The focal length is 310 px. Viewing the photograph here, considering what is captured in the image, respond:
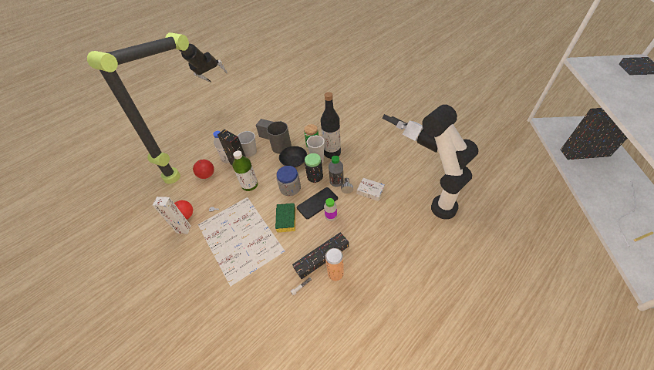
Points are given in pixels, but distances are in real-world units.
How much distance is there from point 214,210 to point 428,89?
3.937ft

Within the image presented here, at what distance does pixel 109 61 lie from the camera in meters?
0.94

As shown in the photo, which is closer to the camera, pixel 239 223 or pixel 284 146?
pixel 239 223

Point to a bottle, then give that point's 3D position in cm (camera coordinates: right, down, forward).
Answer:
[330, 129], at (1.4, -21.8, 122.9)

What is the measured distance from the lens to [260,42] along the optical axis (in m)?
2.04

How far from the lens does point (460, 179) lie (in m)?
0.99

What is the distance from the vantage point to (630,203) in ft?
3.67

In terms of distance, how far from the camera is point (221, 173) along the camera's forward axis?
134.3 cm

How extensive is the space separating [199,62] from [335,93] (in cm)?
68.4

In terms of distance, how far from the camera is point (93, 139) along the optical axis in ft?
5.02

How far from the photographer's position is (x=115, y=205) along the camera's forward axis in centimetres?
126.9

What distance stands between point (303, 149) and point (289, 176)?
218 mm

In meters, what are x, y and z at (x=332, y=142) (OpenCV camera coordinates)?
(0.024, -0.175, 1.284)

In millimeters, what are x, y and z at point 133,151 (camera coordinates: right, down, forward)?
(-902, -156, 1463)

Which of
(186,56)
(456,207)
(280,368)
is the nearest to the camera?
(280,368)

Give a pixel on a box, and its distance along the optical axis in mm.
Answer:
(230, 144), 1223 mm

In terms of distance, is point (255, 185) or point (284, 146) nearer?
point (255, 185)

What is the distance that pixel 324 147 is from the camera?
1.33 metres

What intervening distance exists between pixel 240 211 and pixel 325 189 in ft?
1.12
